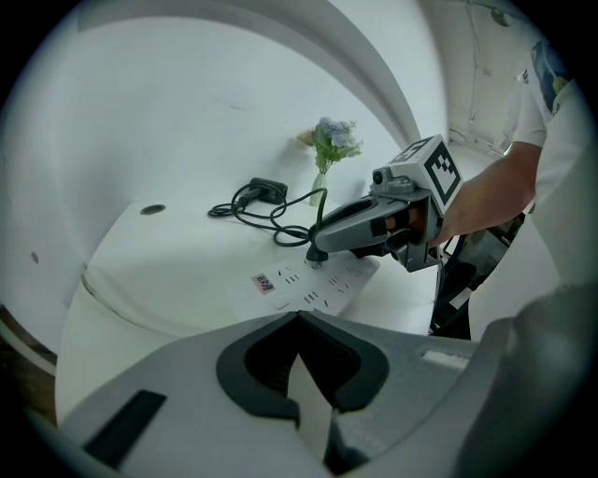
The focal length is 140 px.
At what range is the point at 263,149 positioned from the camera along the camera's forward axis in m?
0.461

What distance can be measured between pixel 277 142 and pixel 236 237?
42.1 centimetres

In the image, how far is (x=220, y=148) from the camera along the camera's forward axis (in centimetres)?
37.8

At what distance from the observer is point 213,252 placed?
0.211 metres

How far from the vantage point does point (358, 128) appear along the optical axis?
66.7 centimetres

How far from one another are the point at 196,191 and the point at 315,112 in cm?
57.0

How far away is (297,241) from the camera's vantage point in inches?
11.68

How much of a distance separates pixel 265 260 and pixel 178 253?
14.5 cm

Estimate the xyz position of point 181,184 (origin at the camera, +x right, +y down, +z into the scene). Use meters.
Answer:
(-0.377, -0.173, 0.362)

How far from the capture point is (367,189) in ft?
3.420

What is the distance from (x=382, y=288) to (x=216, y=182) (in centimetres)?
55.4

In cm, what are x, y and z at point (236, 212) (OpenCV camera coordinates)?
(-15.5, -6.5, 33.4)

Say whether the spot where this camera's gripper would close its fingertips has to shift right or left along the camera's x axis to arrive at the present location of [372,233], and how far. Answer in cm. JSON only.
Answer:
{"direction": "right", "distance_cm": 6.8}

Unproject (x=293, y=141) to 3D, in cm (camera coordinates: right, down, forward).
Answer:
(-2.1, -39.3, 50.7)

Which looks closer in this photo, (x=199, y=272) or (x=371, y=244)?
(x=371, y=244)

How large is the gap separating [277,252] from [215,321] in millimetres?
148

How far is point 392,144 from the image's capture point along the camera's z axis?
0.970 meters

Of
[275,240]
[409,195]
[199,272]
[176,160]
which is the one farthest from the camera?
[176,160]

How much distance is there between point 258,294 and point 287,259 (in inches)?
3.31

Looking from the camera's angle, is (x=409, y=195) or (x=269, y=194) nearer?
(x=409, y=195)

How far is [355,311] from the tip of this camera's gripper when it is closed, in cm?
10.6

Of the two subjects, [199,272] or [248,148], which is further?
[248,148]

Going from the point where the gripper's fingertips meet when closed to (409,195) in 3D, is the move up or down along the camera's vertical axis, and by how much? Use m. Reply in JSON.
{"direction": "up", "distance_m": 0.100}

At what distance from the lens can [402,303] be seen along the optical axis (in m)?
0.202

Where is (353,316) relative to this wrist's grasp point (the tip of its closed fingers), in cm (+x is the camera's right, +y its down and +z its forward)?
(6.5, 5.2, 5.7)

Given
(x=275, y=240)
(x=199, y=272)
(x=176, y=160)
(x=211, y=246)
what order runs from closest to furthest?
(x=199, y=272), (x=211, y=246), (x=275, y=240), (x=176, y=160)

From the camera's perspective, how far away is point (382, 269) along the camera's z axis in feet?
0.920
